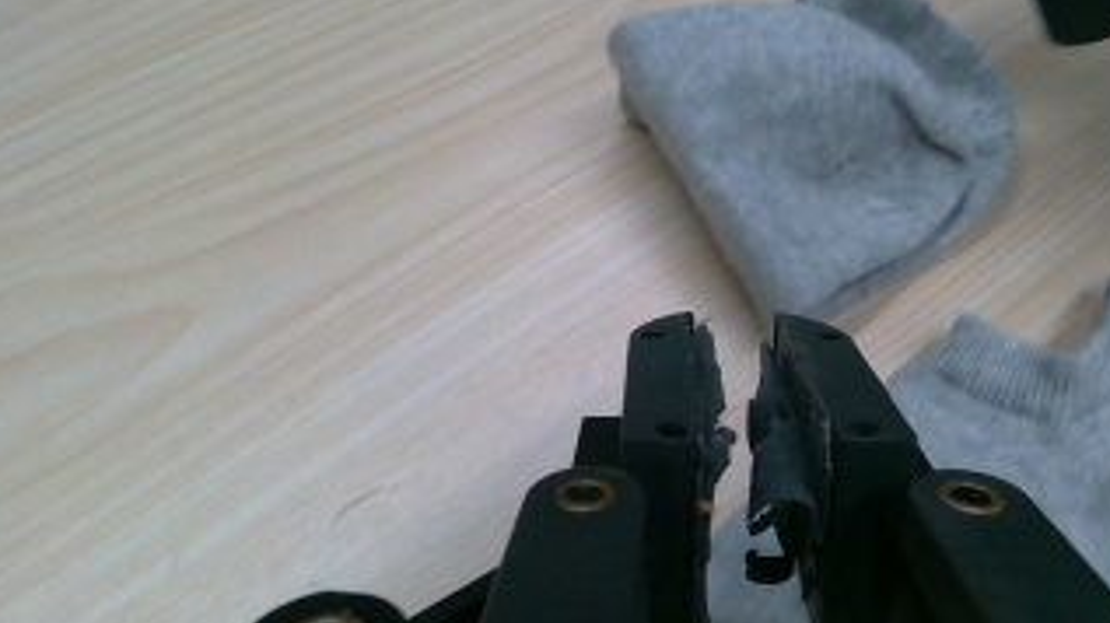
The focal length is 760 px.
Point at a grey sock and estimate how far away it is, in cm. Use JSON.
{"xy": [824, 106], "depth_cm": 16.2}
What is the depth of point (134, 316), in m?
0.16
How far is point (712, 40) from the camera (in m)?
0.16
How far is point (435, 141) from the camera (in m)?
0.19
